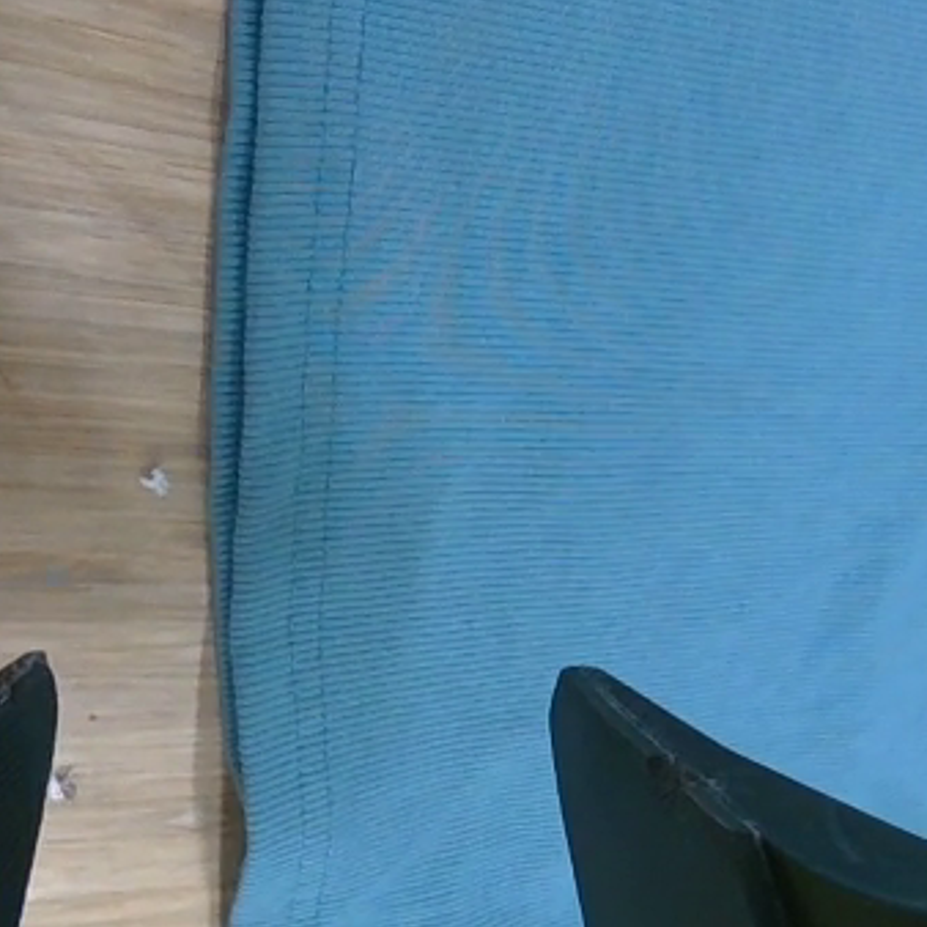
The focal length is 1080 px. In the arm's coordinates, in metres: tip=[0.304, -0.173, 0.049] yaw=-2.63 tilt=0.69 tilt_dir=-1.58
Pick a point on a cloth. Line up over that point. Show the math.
Cloth: at (711, 261)
Going straight down, the gripper lands at: (229, 599)
Gap right in the image ≈ 0.094 m
Gap up in the image ≈ 0.054 m
Image right, in the arm's axes = (cos(yaw), sin(yaw)) = (cos(-2.63), sin(-2.63)) = (-0.872, -0.490)
Image up, in the arm's axes = (-sin(yaw), cos(yaw)) = (0.490, -0.872)
Move = gap right × image right + gap up × image up = 0.094 × (-0.872, -0.490) + 0.054 × (0.490, -0.872) = (-0.056, -0.093) m
Goal = tip + move = (0.304, -0.173) + (-0.056, -0.093) = (0.248, -0.266) m
Length of the move = √((-0.056)² + (-0.093)²) = 0.109 m
Lined up to begin with (within 0.02 m)? 0.109 ≥ 0.02, so no
